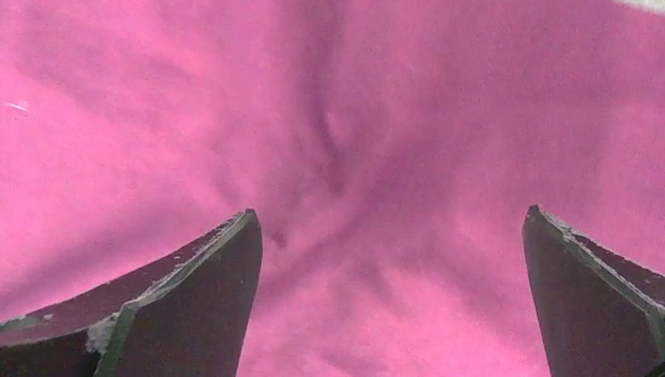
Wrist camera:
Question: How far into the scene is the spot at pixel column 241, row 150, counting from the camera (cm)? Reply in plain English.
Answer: Measured from the camera, the spot at pixel column 241, row 150 is 19.7 cm away.

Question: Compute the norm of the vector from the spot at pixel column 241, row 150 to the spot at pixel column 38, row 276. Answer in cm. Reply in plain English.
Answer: Taking depth into account, the spot at pixel column 241, row 150 and the spot at pixel column 38, row 276 are 9.3 cm apart.

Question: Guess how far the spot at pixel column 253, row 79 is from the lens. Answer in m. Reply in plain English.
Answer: The range from the camera to the spot at pixel column 253, row 79 is 0.191 m.

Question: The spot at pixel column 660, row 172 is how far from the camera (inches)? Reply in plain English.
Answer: In camera coordinates, the spot at pixel column 660, row 172 has a depth of 7.0 in.

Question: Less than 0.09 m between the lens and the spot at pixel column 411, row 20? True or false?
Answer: false

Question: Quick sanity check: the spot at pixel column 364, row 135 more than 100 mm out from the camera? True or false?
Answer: true

